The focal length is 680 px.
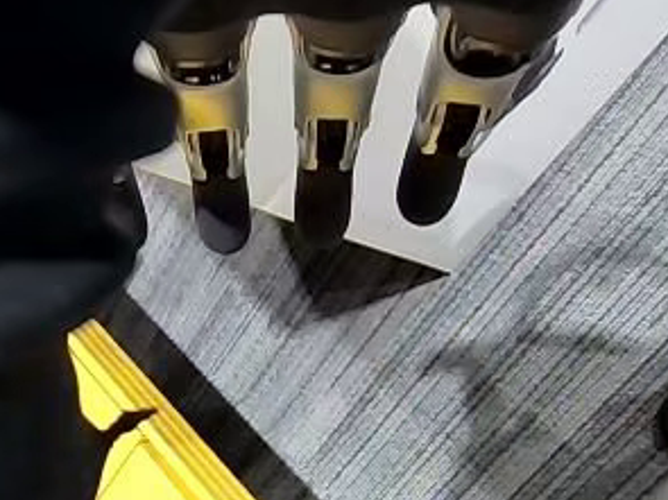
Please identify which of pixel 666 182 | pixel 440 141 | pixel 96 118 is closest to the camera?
pixel 96 118

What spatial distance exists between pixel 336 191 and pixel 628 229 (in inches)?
17.18

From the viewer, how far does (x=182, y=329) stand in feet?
2.286

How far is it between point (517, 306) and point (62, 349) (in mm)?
540

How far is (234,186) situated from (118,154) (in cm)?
11.0

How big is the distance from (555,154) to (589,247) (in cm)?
7.7

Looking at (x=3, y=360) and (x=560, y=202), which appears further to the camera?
(x=560, y=202)

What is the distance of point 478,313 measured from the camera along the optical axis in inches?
23.03

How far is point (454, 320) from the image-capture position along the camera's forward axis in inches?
23.29

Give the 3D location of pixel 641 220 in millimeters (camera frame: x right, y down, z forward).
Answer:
(232, -20, 548)

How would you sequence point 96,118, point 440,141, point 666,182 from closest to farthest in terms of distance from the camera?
point 96,118 < point 440,141 < point 666,182

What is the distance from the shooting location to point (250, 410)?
0.663 metres

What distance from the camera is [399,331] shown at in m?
0.608

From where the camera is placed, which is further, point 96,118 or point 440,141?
point 440,141

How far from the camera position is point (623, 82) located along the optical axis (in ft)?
1.825

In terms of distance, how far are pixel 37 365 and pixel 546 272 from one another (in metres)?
0.545

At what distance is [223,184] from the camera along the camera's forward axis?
16.4 centimetres

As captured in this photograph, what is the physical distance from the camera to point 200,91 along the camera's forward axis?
0.134m

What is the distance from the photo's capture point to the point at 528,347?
56.9 cm

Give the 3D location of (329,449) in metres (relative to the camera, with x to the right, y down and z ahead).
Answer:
(-0.006, 0.190, 0.628)

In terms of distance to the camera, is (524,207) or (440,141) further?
(524,207)

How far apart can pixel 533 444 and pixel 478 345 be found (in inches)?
3.67

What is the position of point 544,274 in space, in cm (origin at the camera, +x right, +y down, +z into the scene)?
(16.8, 2.2, 56.9)
